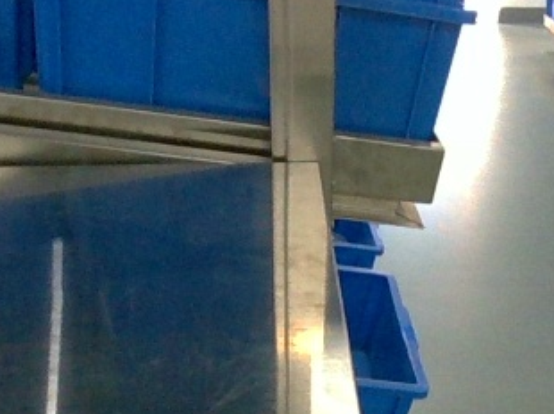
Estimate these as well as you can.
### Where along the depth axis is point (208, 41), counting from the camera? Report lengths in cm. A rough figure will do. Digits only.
80

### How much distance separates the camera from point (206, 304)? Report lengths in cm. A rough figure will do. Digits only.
53

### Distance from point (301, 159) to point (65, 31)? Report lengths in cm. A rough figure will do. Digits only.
29

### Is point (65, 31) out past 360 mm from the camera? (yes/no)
Yes

